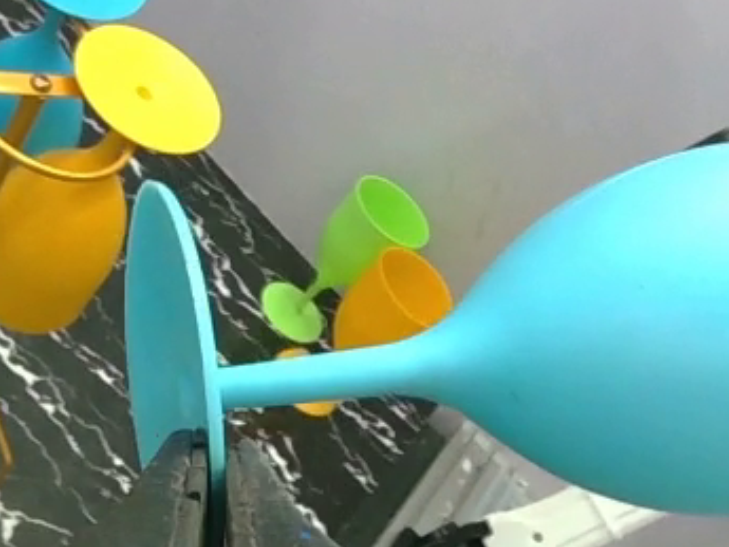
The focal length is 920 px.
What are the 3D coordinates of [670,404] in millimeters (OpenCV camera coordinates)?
(56, 25, 178)

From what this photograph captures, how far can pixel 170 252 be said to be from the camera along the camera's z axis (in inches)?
6.12

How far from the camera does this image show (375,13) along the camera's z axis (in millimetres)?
893

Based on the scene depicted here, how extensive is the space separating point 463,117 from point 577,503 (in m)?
0.386

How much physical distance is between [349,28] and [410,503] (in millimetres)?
464

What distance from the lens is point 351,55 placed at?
0.917m

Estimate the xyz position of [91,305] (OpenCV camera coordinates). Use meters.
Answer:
(-0.240, 0.027, 0.780)

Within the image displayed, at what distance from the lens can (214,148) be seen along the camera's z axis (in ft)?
3.356

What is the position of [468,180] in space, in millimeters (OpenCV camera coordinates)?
(95, -88, 915)

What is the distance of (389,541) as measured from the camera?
84.1 centimetres

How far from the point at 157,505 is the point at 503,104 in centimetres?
80.6

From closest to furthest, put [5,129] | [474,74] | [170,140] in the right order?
[170,140] < [5,129] < [474,74]

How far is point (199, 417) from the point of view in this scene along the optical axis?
0.476 feet

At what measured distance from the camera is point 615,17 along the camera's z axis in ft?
2.660

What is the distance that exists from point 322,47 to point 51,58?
0.482 metres

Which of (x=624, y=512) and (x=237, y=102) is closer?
(x=624, y=512)

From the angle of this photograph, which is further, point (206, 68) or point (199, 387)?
point (206, 68)

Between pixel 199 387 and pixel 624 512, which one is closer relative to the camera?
pixel 199 387

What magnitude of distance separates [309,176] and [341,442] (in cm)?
28.8

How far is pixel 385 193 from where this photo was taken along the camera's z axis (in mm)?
892

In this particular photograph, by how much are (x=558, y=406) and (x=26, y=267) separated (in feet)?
1.166

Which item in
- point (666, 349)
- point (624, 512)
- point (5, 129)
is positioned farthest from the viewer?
point (624, 512)

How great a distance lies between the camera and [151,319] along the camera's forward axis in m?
0.167
